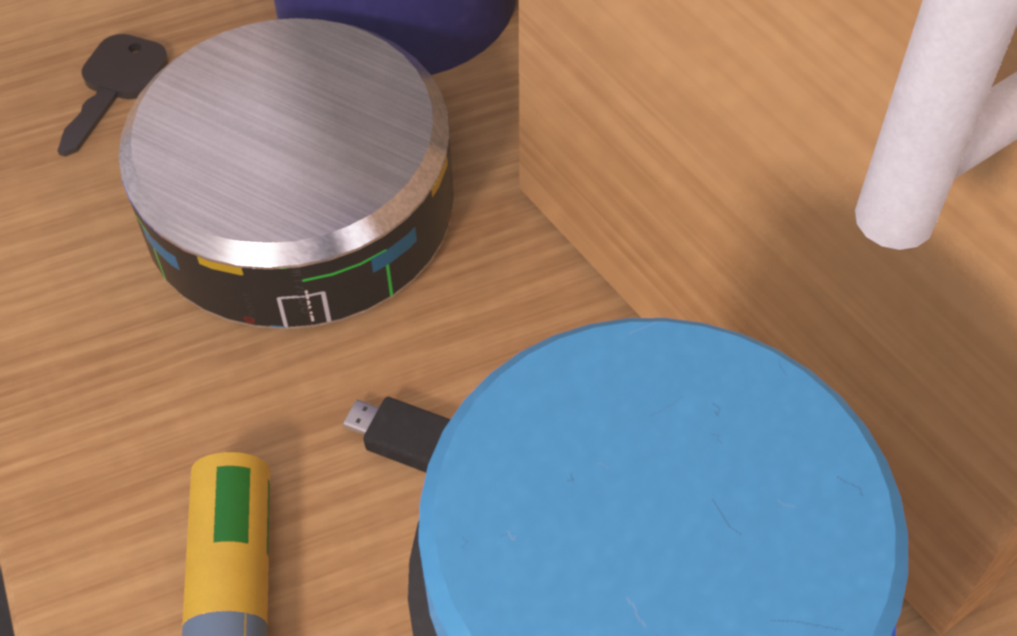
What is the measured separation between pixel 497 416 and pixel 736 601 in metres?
0.038

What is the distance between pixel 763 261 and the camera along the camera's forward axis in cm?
28.3

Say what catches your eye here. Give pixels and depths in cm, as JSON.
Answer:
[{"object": "can", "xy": [290, 172], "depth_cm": 33.6}]

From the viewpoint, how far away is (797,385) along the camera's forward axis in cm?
17.5

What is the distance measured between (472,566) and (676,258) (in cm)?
16.7

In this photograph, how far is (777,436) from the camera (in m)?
0.170

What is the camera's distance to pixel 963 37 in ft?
0.499

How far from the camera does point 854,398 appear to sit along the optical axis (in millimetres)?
280

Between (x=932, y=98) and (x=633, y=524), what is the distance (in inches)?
2.45

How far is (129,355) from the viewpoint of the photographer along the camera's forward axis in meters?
0.348

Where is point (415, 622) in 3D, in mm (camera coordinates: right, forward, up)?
(-12, 177, -40)

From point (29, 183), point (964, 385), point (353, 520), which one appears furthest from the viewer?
point (29, 183)

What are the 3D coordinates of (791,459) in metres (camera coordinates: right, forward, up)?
(0.035, 0.169, -0.018)

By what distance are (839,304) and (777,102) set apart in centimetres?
4.4

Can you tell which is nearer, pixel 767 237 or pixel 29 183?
pixel 767 237

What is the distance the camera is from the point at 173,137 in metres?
0.343

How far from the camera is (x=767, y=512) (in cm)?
16.5

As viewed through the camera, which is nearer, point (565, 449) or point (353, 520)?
point (565, 449)
